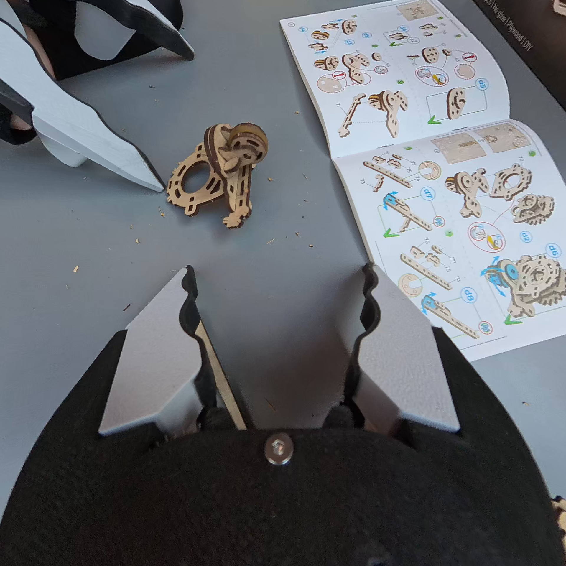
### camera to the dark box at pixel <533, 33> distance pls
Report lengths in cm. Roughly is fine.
19

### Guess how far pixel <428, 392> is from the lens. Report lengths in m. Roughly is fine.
0.06

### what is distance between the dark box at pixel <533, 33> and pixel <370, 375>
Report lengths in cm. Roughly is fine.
30

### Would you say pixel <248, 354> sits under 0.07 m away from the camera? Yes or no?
No.

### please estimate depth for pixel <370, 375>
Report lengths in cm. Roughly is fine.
7

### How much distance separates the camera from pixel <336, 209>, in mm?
163

